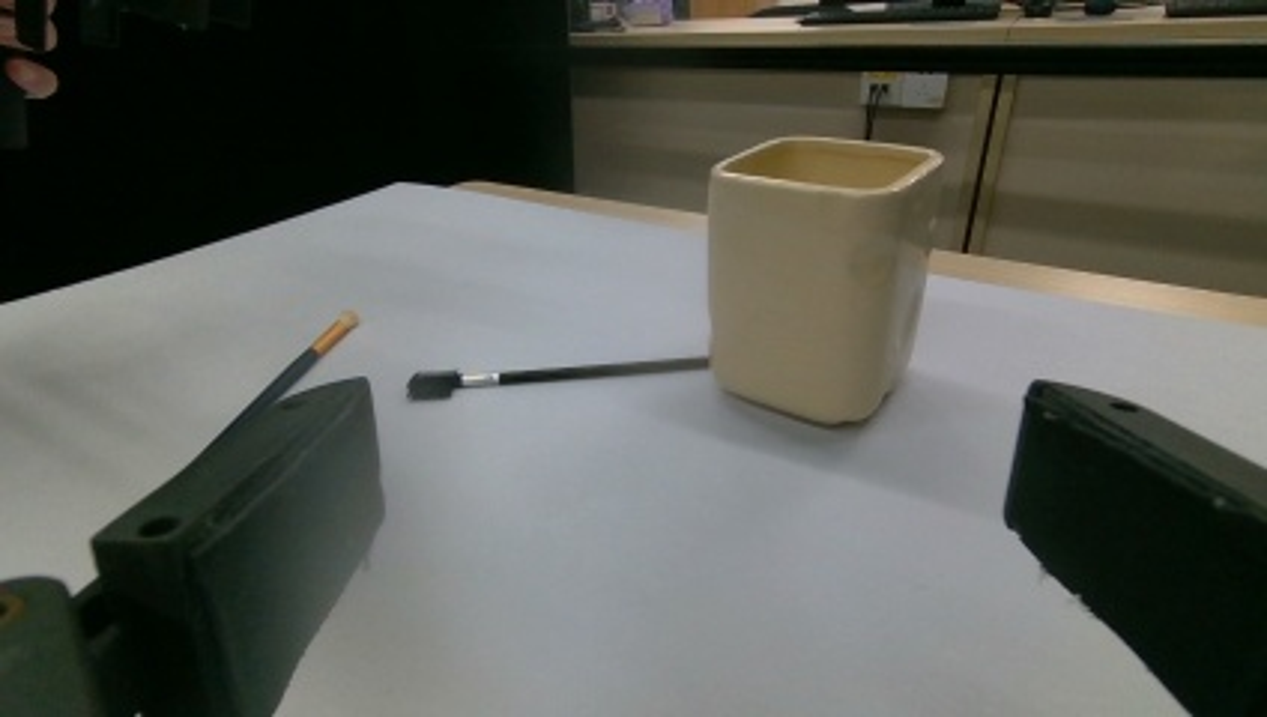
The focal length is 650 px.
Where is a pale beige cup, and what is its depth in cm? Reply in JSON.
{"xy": [820, 201], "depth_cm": 24.3}
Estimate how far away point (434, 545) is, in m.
0.248
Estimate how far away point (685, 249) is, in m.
0.504
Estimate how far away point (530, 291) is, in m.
0.449
